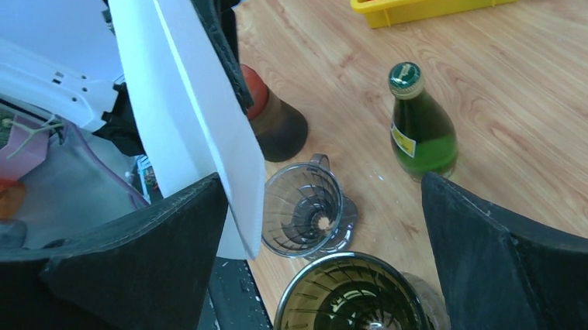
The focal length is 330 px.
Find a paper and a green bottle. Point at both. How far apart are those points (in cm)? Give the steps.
Paper: at (199, 142), depth ≈ 12.9 cm
Green bottle: at (423, 135), depth ≈ 30.6 cm
Difference in the image plane ≈ 13.9 cm
Depth difference = 30.6 - 12.9 = 17.7 cm
Total distance = √(difference in the image plane² + depth difference²) = √(13.9² + 17.7²) = 22.5 cm
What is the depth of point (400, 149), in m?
0.334
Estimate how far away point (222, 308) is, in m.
0.100
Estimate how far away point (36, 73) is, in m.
0.395
